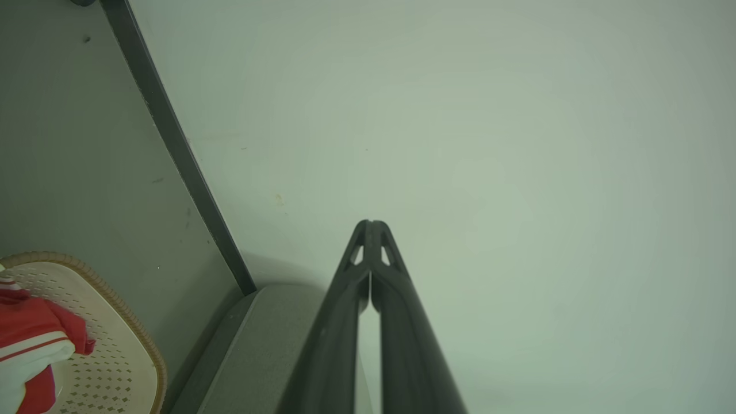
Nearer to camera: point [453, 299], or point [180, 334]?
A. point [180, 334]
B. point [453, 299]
A.
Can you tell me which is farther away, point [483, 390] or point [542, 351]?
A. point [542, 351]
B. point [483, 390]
B.
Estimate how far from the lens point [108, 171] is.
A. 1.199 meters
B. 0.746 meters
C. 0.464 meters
C.
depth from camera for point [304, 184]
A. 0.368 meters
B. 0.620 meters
B.
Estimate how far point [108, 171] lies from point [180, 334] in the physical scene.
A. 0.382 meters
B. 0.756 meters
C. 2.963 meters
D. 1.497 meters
A.
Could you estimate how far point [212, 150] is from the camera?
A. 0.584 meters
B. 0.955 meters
A.
